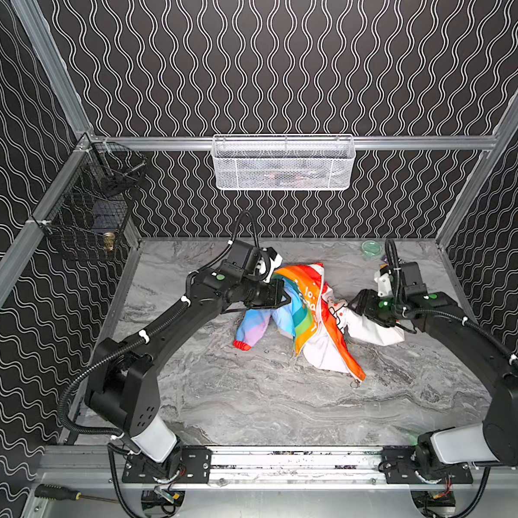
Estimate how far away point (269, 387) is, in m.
0.877
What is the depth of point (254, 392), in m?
0.867
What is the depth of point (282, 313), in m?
0.797
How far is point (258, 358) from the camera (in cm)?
92.8
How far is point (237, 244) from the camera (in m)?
0.661
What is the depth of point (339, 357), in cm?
90.7
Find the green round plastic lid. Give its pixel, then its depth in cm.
(370, 247), 118.2 cm
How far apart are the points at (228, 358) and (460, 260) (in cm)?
87.9
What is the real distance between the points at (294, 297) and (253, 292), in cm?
17.1
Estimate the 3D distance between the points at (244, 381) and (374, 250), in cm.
65.6
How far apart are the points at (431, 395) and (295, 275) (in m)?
0.494
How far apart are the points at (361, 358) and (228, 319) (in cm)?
41.4
